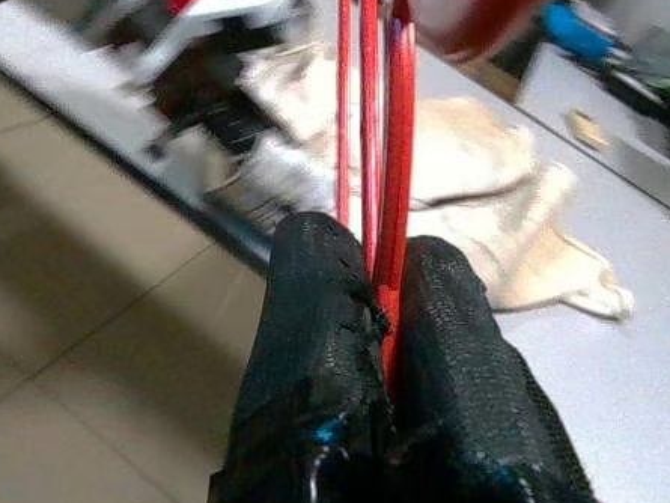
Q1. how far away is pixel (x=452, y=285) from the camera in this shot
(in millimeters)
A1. Depth: 76 mm.

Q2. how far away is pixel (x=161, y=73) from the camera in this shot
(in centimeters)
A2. About 35.1 cm from the camera.

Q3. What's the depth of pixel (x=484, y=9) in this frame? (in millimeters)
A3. I'd say 60 mm.

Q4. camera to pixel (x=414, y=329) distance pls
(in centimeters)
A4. Estimated at 7.3 cm.

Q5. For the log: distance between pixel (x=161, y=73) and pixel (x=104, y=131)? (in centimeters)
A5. My estimate is 9.9 cm.

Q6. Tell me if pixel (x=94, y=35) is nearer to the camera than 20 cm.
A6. no

